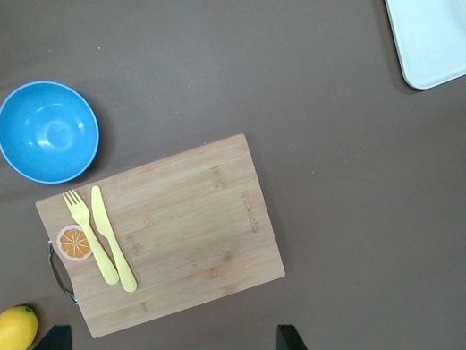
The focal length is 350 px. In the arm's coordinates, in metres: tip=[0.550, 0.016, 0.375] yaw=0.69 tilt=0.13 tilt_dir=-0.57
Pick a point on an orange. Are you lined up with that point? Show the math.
Orange: at (73, 247)
Where the gripper would land: (180, 193)
Error right in the image: about -0.165 m
Error up in the image: about -0.078 m
Image right, in the arm's axes = (cos(yaw), sin(yaw)) = (cos(0.69), sin(0.69)) = (0.771, 0.637)
Image up, in the arm's axes = (-sin(yaw), cos(yaw)) = (-0.637, 0.771)
Move = error right * image right + error up * image up = -0.165 * (0.771, 0.637) + (-0.078) * (-0.637, 0.771) = (-0.078, -0.165) m
New position = tip + move = (0.550, 0.016) + (-0.078, -0.165) = (0.472, -0.149) m
Length of the move = sqrt((-0.078)^2 + (-0.165)^2) = 0.183 m
Lined up (within 0.02 m)? 0.183 >= 0.02, so no
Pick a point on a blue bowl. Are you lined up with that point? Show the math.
Blue bowl: at (46, 125)
Where the gripper would land: (180, 193)
Error right in the image: about -0.189 m
Error up in the image: about 0.104 m
Image right, in the arm's axes = (cos(yaw), sin(yaw)) = (cos(0.69), sin(0.69)) = (0.771, 0.637)
Image up, in the arm's axes = (-sin(yaw), cos(yaw)) = (-0.637, 0.771)
Move = error right * image right + error up * image up = -0.189 * (0.771, 0.637) + 0.104 * (-0.637, 0.771) = (-0.212, -0.040) m
New position = tip + move = (0.550, 0.016) + (-0.212, -0.040) = (0.338, -0.024) m
Length of the move = sqrt((-0.212)^2 + (-0.040)^2) = 0.216 m
Lined up (within 0.02 m)? 0.216 >= 0.02, so no
